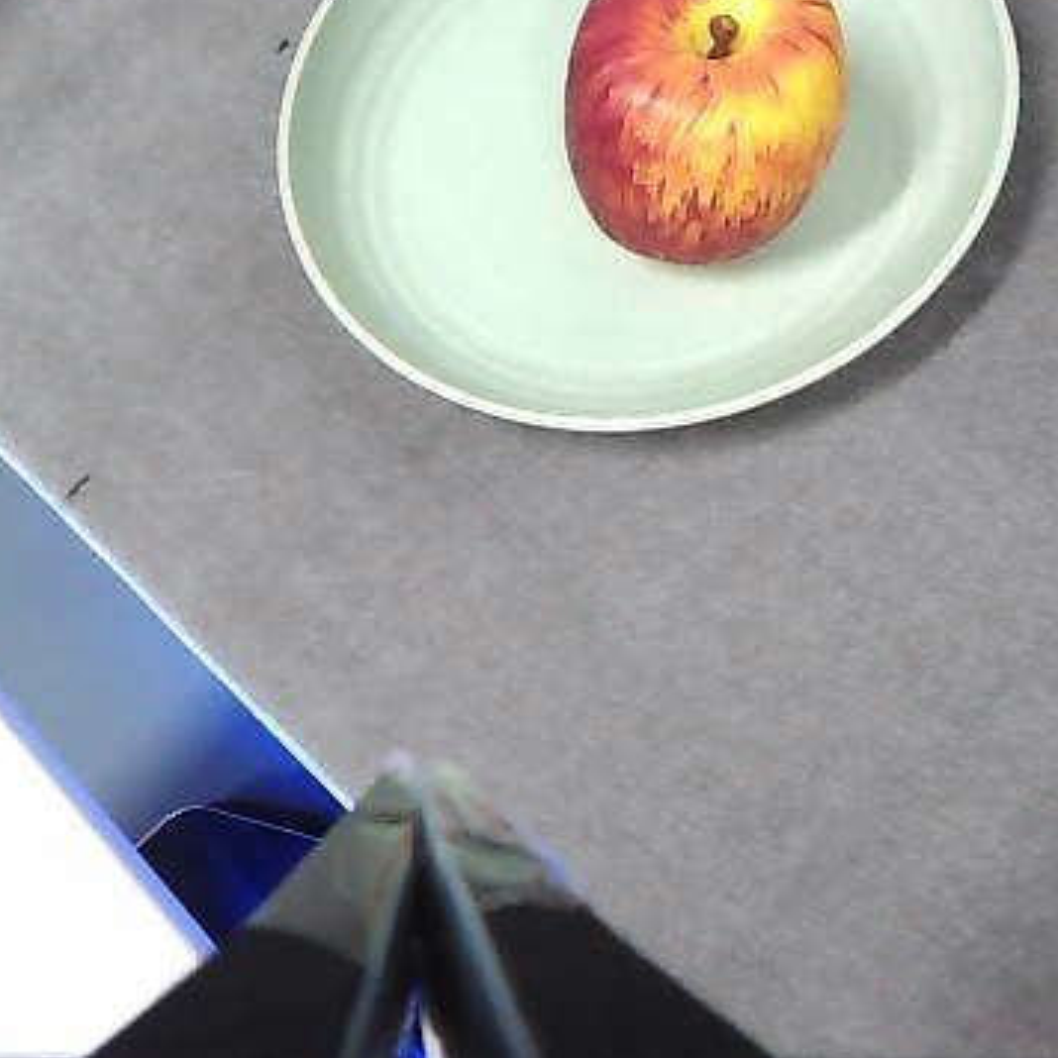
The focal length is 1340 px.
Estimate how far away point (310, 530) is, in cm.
37.4
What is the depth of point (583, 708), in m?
0.341
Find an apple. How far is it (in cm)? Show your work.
Pixel: (702, 96)
Endpoints: (566, 101), (845, 101)
Apparent size = 845 - 566 = 279 px
Physical size: about 6.9 cm
Depth = focal length * physical size / apparent size = 1340 * 6.9 / 279 = 33.1 cm
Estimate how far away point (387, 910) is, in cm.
10.3
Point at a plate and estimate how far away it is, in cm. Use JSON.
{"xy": [429, 167], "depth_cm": 40.3}
